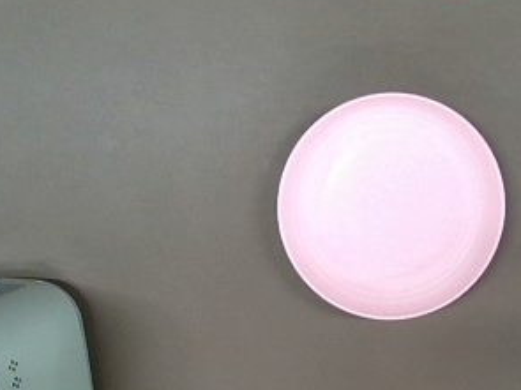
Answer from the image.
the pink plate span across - 20 centimeters
